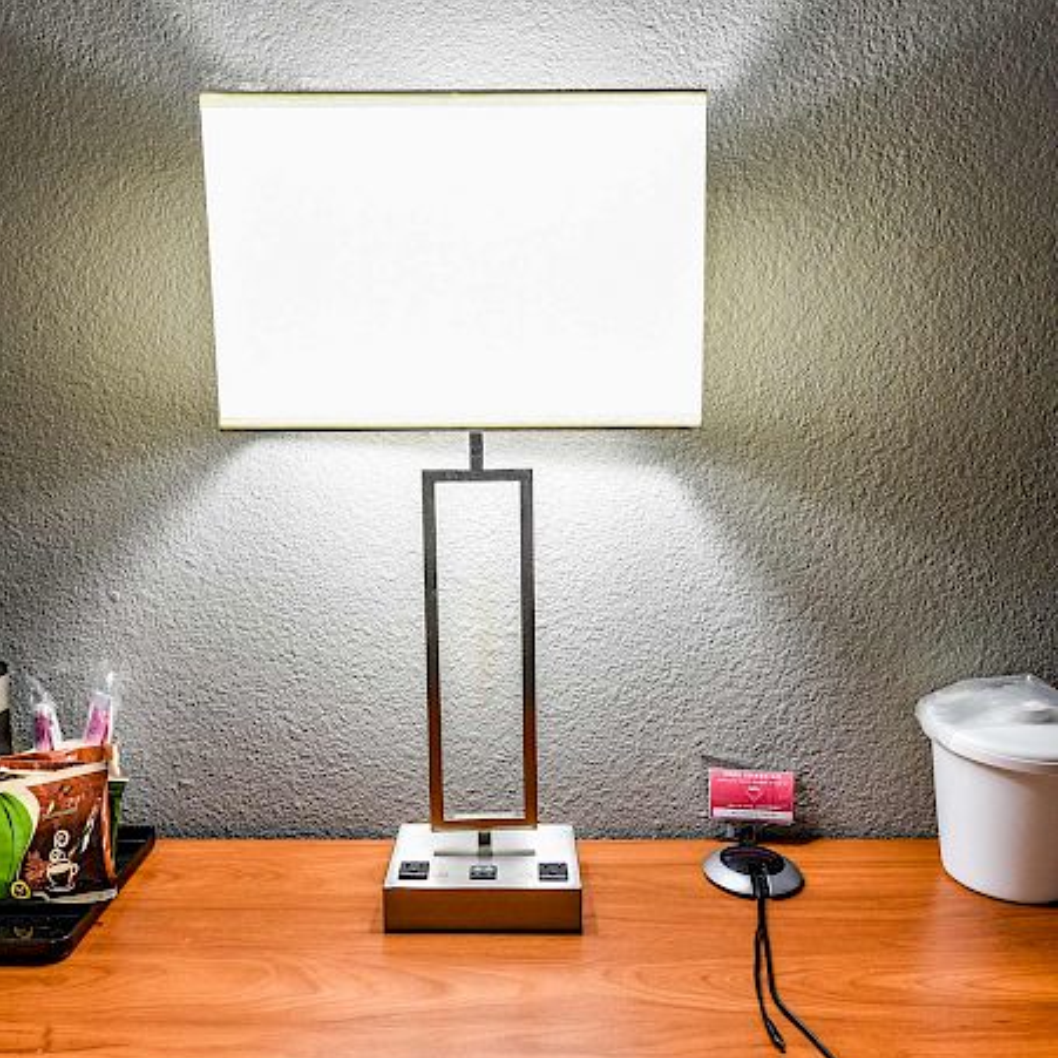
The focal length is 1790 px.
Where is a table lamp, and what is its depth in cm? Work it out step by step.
Position in the image: (463, 338)
Endpoints: (449, 92), (491, 923)
Span in the image = √((491 − 449)² + (923 − 92)²) = 832 px
Real span ≈ 61.1 cm
Depth = focal length × real span ÷ span in the image = 1790 × 61.1 ÷ 832 = 131.5 cm
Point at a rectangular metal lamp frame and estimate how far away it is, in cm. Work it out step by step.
Position in the image: (526, 641)
Endpoints: (475, 435), (484, 829)
Span in the image = √((484 − 475)² + (829 − 435)²) = 394 px
Real span ≈ 30.6 cm
Depth = focal length × real span ÷ span in the image = 1790 × 30.6 ÷ 394 = 139.0 cm
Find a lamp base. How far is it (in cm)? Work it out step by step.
Position in the image: (484, 880)
Endpoints: (383, 885), (580, 878)
Span in the image = √((580 − 383)² + (885 − 878)²) = 197 px
Real span ≈ 15.6 cm
Depth = focal length × real span ÷ span in the image = 1790 × 15.6 ÷ 197 = 141.7 cm
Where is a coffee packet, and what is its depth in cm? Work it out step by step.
Position in the image: (48, 826)
Endpoints: (43, 754), (55, 899)
Span in the image = √((55 − 43)² + (899 − 754)²) = 145 px
Real span ≈ 11.8 cm
Depth = focal length × real span ÷ span in the image = 1790 × 11.8 ÷ 145 = 145.7 cm
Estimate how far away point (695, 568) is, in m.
1.567
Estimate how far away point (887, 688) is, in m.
1.583
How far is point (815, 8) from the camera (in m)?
1.488
